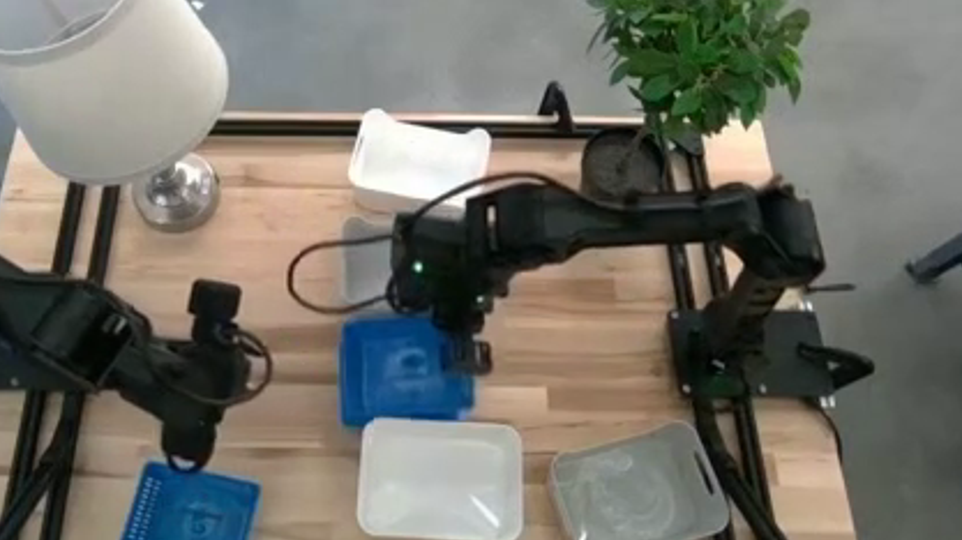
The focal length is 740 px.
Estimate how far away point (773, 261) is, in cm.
66.0
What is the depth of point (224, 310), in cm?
77.1
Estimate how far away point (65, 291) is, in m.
0.647
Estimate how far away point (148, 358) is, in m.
0.641
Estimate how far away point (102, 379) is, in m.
0.649
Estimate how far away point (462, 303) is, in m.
0.790
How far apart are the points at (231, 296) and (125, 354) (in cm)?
14.4
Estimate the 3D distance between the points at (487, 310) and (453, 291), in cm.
6.3
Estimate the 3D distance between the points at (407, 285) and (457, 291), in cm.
5.6
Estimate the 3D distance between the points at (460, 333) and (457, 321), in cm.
1.5
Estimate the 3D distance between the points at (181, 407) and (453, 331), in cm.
30.9
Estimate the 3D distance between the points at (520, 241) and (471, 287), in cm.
11.7
